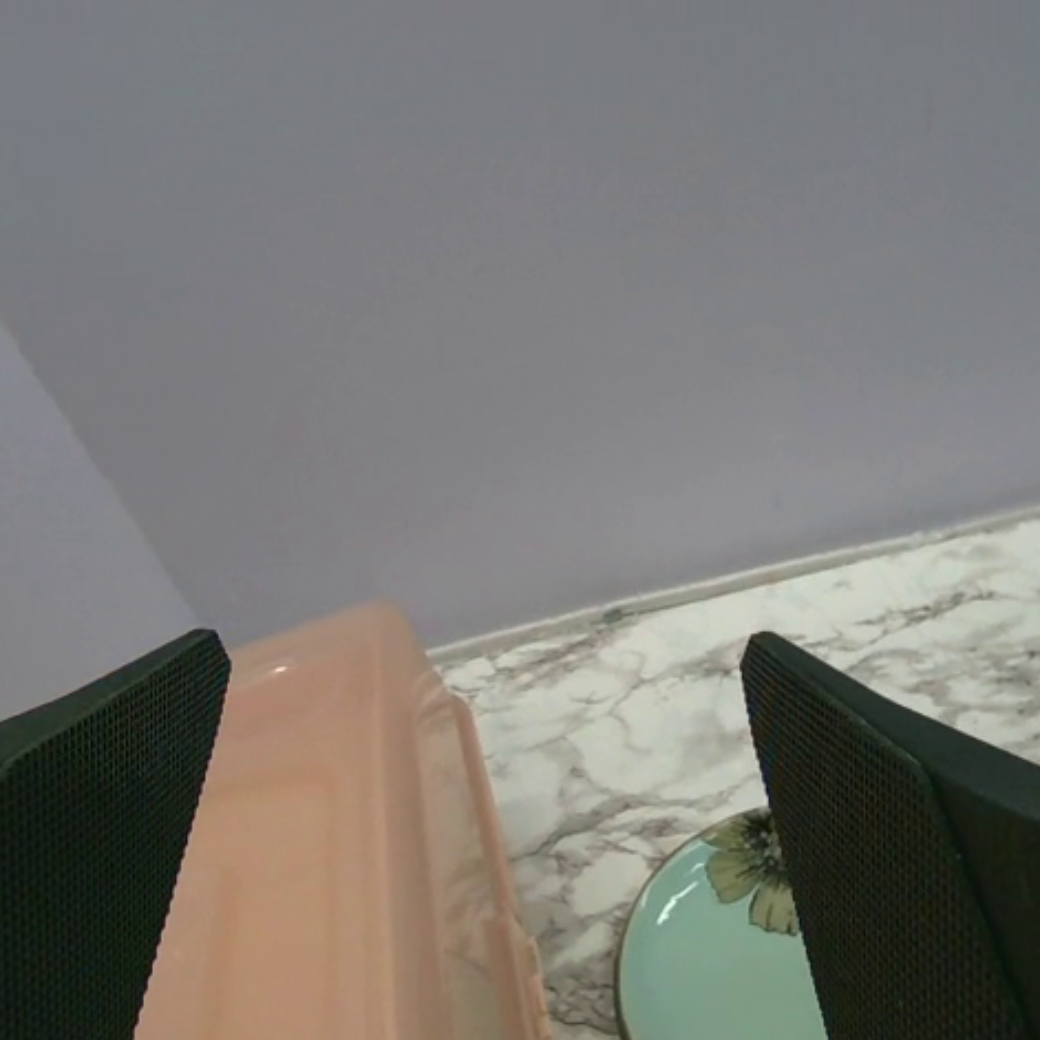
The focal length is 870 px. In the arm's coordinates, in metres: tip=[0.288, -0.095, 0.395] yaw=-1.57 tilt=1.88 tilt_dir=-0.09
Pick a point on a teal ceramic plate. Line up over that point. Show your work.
Teal ceramic plate: at (714, 966)
Spot straight below the gripper: below the image
Error right in the image ≈ 0.006 m
Error up in the image ≈ 0.160 m
Image right, in the arm's axes = (cos(yaw), sin(yaw)) = (cos(-1.57), sin(-1.57)) = (0.001, -1.000)
Image up, in the arm's axes = (-sin(yaw), cos(yaw)) = (1.000, 0.001)
Move = error right · image right + error up · image up = 0.006 · (0.001, -1.000) + 0.160 · (1.000, 0.001) = (0.160, -0.006) m
Target = tip + move = (0.288, -0.095) + (0.160, -0.006) = (0.448, -0.101) m
Distance to move = √(0.160² + (-0.006)²) = 0.160 m
Lined up to begin with (within 0.02 m)? 0.160 ≥ 0.02, so no
